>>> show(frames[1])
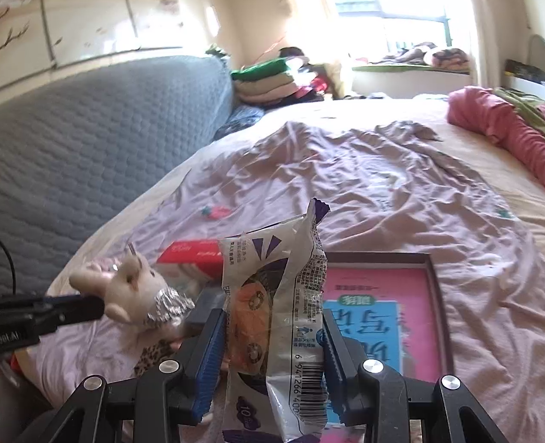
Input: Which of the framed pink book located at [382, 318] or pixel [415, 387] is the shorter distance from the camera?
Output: Pixel [415, 387].
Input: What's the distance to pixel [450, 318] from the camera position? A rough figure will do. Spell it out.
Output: Two hundred sixty-five millimetres.
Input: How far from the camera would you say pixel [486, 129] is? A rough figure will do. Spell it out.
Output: Seven hundred eighteen millimetres.
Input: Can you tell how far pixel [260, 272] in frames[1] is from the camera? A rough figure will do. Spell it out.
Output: One hundred seventeen millimetres.
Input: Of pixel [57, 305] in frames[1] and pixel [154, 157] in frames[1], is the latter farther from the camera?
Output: Yep.
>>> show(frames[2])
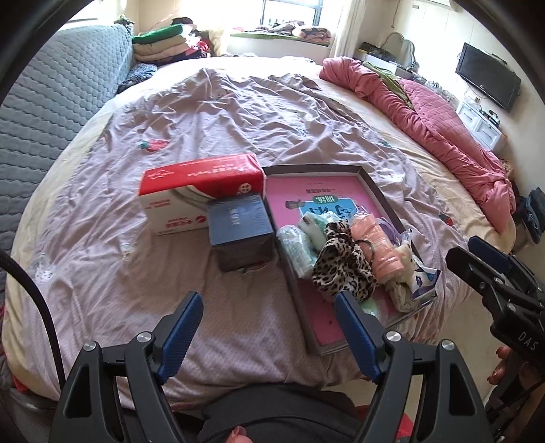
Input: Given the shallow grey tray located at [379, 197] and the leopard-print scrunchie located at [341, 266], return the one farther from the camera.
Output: The shallow grey tray.
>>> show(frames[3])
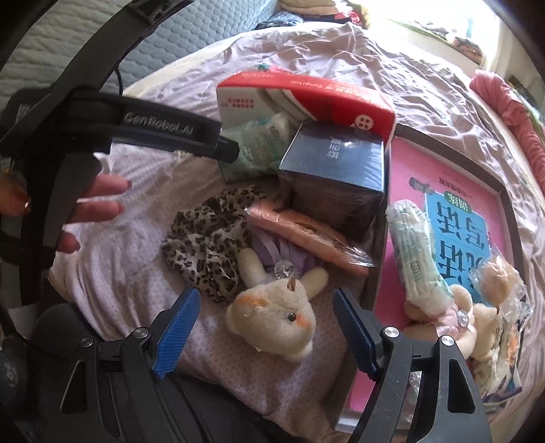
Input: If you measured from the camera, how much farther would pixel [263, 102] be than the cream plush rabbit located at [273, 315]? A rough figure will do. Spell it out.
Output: Fifty-six millimetres.
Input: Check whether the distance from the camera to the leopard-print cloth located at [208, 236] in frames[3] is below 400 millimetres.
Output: Yep.
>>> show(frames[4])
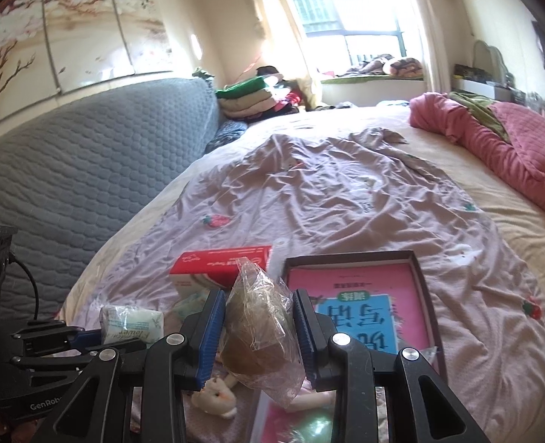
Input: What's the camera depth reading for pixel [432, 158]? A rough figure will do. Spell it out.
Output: Six hundred sixty-two millimetres.
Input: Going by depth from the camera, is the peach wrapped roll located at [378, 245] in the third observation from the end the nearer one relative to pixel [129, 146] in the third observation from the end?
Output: Yep.
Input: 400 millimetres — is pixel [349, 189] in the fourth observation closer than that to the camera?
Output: Nope.
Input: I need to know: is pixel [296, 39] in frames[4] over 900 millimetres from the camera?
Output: Yep.
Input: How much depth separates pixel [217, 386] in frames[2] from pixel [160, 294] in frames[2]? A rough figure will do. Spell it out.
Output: Forty-four millimetres.
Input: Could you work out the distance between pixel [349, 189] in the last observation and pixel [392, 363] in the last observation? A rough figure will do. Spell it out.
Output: Five hundred seventy-five millimetres.
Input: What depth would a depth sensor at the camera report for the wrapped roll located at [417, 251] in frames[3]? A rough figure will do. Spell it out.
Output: One hundred three millimetres.
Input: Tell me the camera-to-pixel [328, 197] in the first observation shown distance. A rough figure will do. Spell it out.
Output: Five hundred eighty-eight millimetres.
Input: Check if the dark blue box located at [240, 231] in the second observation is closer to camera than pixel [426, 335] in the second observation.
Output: Yep.
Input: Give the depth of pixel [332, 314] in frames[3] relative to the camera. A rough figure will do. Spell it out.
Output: One hundred forty-three millimetres.
